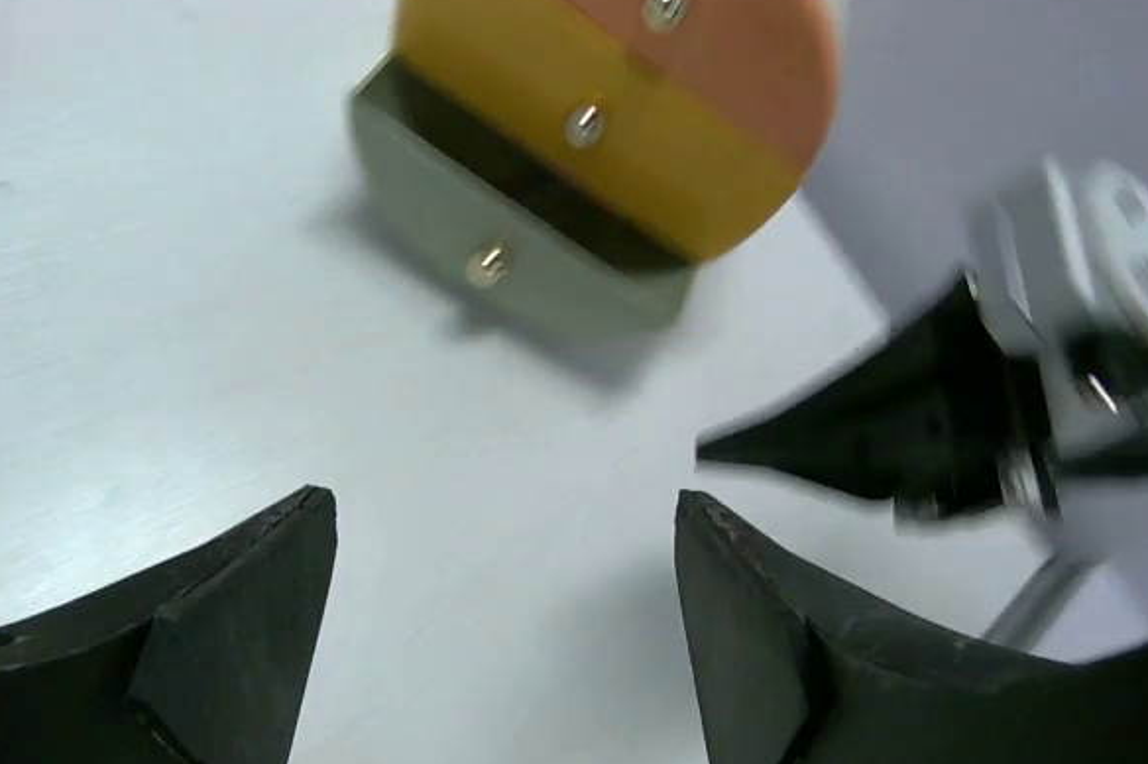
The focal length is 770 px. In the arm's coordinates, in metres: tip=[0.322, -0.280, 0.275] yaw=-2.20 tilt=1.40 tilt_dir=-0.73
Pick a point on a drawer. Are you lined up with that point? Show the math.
Drawer: at (486, 32)
Going straight down, the gripper lands at: (244, 687)
Error right in the picture ≈ 0.038 m
Error up in the picture ≈ 0.295 m
Picture right, in the arm's axes = (cos(yaw), sin(yaw)) = (cos(-2.20), sin(-2.20)) = (-0.589, -0.808)
Picture up, in the arm's axes = (-sin(yaw), cos(yaw)) = (0.808, -0.589)
Move = error right * picture right + error up * picture up = 0.038 * (-0.589, -0.808) + 0.295 * (0.808, -0.589) = (0.216, -0.204) m
Target = tip + move = (0.322, -0.280) + (0.216, -0.204) = (0.538, -0.484) m
Distance to move = sqrt(0.216^2 + (-0.204)^2) = 0.297 m
Lined up (within 0.02 m)? 0.297 >= 0.02, so no
